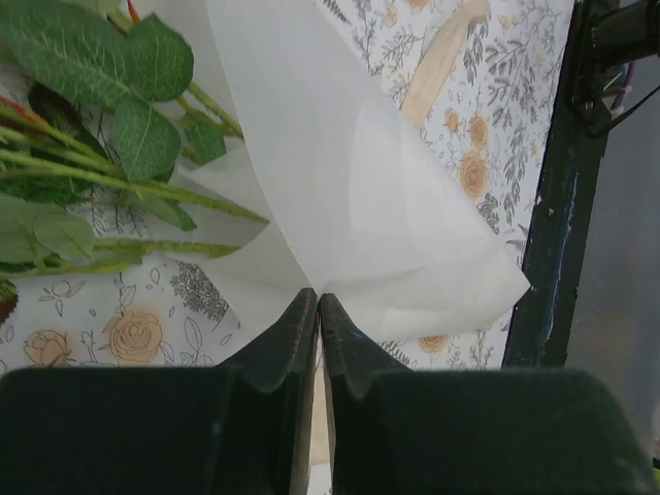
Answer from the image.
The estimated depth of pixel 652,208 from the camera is 0.630 m.
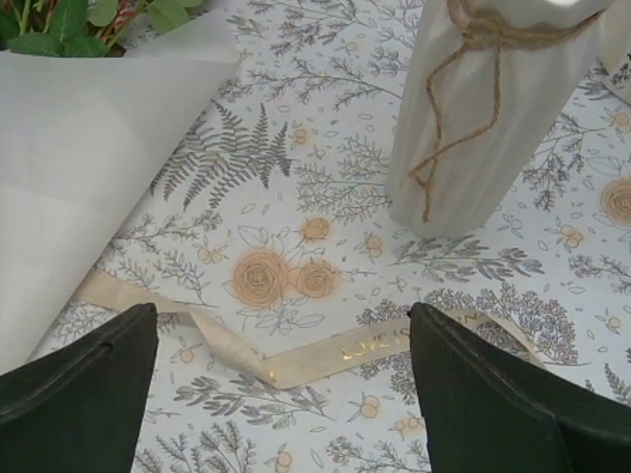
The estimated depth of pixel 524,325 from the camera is 0.394 m.
